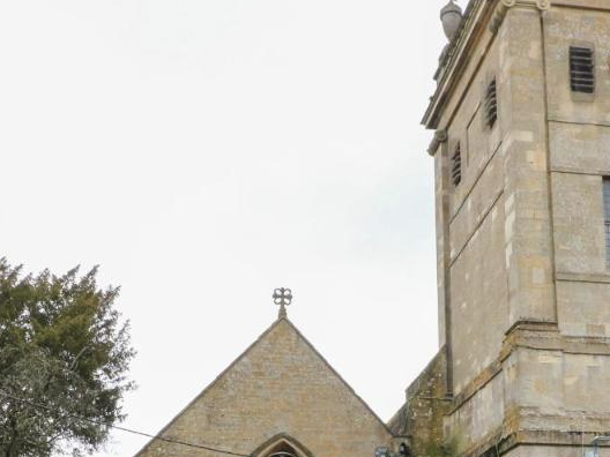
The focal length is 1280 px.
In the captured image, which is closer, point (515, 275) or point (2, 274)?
point (515, 275)

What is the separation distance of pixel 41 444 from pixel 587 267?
1224 cm

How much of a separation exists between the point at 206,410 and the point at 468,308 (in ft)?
19.5

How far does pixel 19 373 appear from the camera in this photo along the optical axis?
27.3 meters

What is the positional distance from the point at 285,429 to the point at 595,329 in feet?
24.2

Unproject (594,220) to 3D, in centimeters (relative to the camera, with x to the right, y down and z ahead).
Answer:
(550, -15, 2406)

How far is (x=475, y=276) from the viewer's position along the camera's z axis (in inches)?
1057

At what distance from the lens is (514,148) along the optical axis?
24.2 m

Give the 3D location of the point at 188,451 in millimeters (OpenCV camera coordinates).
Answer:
(-2377, 4605, 26581)

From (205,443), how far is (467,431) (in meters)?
5.45

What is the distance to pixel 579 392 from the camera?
22.7 meters

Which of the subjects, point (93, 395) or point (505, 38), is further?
point (93, 395)

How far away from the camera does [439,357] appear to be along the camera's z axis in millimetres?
28349

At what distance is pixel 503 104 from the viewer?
82.4 ft

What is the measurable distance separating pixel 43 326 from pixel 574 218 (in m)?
13.4

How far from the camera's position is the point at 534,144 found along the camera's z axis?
2427 centimetres

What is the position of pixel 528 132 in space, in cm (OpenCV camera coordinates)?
(426, -185, 2432)

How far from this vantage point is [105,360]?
104 ft

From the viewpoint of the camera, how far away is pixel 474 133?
27906 millimetres

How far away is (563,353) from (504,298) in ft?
6.27

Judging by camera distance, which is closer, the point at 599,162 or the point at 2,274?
the point at 599,162
